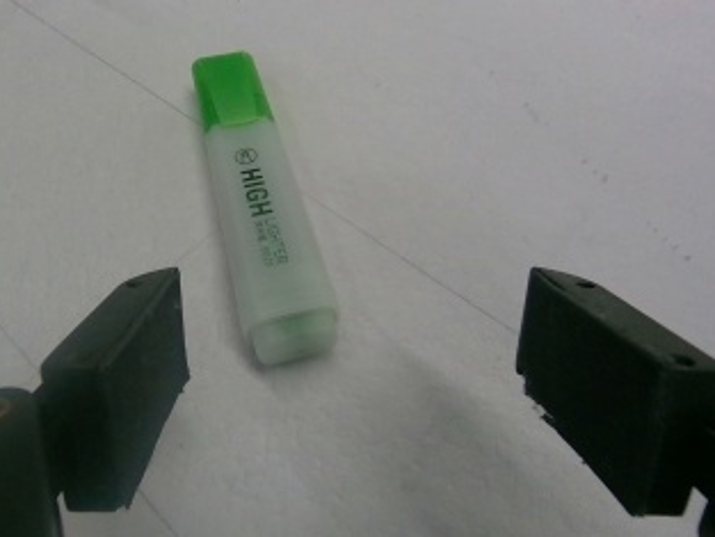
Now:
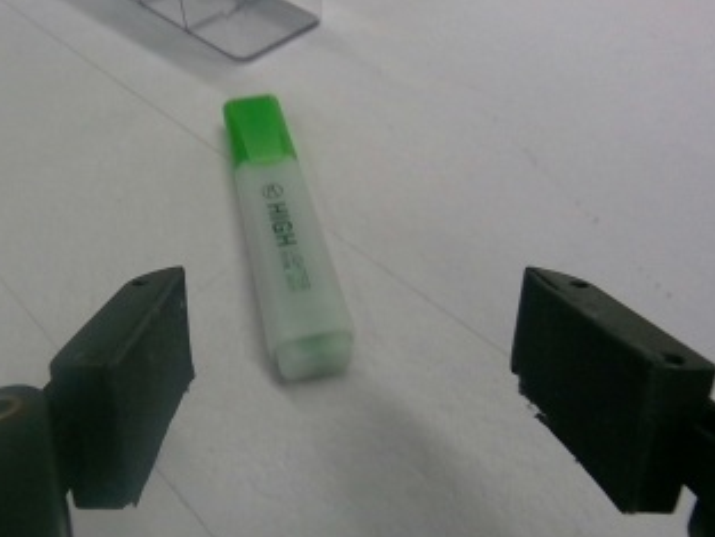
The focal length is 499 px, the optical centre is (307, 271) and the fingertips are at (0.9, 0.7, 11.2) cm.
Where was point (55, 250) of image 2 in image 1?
[9, 230]
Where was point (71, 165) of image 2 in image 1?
[26, 136]
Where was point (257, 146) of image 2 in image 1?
[229, 107]
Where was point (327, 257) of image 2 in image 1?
[308, 226]
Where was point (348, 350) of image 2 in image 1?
[332, 329]
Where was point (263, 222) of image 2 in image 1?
[237, 191]
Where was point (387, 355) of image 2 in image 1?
[376, 333]
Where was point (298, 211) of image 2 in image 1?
[275, 177]
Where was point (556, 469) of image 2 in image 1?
[567, 457]
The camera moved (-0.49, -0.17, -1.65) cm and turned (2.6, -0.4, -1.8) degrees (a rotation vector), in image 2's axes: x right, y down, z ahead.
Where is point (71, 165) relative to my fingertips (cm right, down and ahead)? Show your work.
In image 1: (26, 136)
Lens distortion: small
Corrected for the turn = (26, 136) rotated by (-2.6, 0.4, 1.8) degrees = (38, 152)
Shift in x = 38 - 71 = -33 px
Pixels from centre = 38 - 307 = -269 px
Depth = (focal length × move right - pixels from centre × move ahead) / shift = (499 × (-0.49) - (-269) × (-1.65)) / (-33) = (-244.51 - 443.85) / (-33) = -688.36 / (-33) = 20.9 cm
Right of the camera = (x - centre x) × depth / focal length = (71 - 307) × 20.9 / 499 = -9.9 cm
Down from the camera = (y - centre y) × depth / focal length = (165 - 271) × 20.9 / 499 = -4.4 cm
From the fingertips = (right, down, depth) - fingertips = (-9.9, -4.4, 20.9) - (0.9, 0.7, 11.2) = (-10.8, -5.1, 9.7) cm
Between the fingers? no
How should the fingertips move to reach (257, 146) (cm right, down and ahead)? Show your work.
In image 1: (229, 107)
Lens distortion: small
Corrected for the turn = (229, 107) rotated by (-2.6, 0.4, 1.8) degrees = (238, 130)
Shift in x = 238 - 257 = -19 px
Pixels from centre = 238 - 307 = -69 px
Depth = (focal length × move right - pixels from centre × move ahead) / shift = (499 × (-0.49) - (-69) × (-1.65)) / (-19) = (-244.51 - 113.85) / (-19) = -358.36 / (-19) = 18.9 cm
Right of the camera = (x - centre x) × depth / focal length = (257 - 307) × 18.9 / 499 = -1.9 cm
Down from the camera = (y - centre y) × depth / focal length = (146 - 271) × 18.9 / 499 = -4.7 cm
From the fingertips = (right, down, depth) - fingertips = (-1.9, -4.7, 18.9) - (0.9, 0.7, 11.2) = (-2.8, -5.4, 7.7) cm
Between the fingers? no
